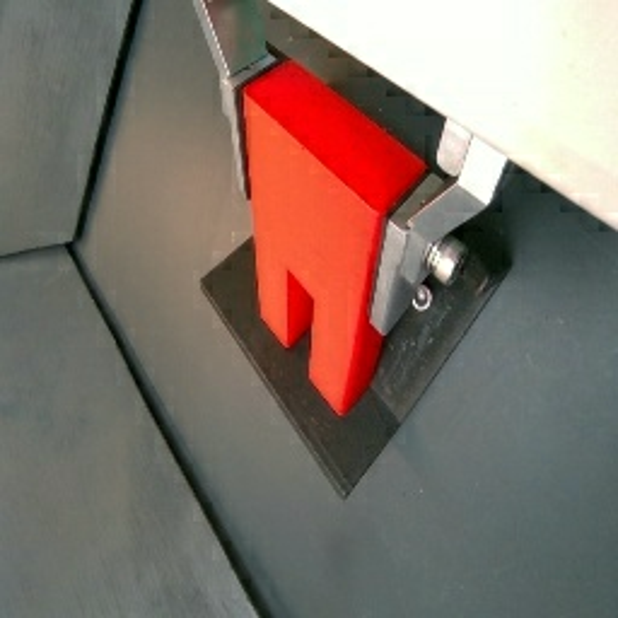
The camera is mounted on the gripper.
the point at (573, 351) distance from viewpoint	154 mm
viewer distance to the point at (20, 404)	305 mm
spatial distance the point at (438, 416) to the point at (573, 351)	61 mm
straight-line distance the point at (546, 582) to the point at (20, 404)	368 mm
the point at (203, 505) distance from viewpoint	286 mm
